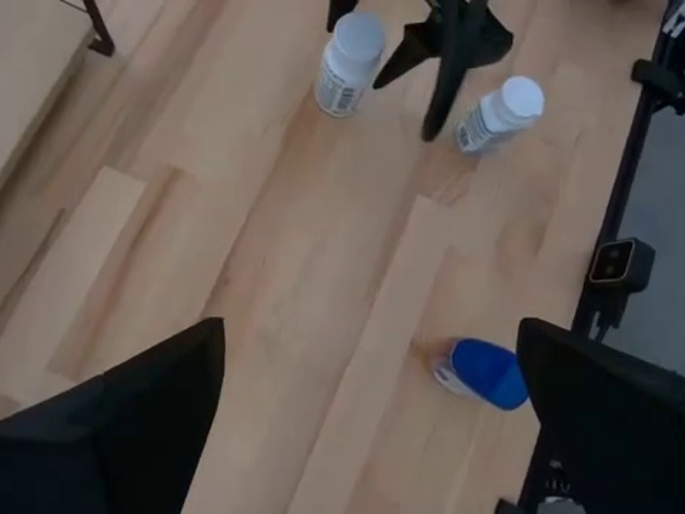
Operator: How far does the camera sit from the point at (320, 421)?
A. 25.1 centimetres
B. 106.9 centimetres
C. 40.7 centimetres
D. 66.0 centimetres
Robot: C. 40.7 centimetres
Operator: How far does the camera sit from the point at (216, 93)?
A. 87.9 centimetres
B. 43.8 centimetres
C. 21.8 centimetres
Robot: B. 43.8 centimetres
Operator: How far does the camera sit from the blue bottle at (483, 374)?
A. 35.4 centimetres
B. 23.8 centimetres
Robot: A. 35.4 centimetres
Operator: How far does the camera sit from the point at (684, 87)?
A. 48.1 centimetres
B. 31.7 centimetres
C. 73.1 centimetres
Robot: C. 73.1 centimetres
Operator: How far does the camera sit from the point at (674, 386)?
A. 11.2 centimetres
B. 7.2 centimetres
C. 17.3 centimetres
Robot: B. 7.2 centimetres
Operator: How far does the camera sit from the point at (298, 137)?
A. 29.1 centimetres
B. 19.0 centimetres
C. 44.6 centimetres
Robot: C. 44.6 centimetres
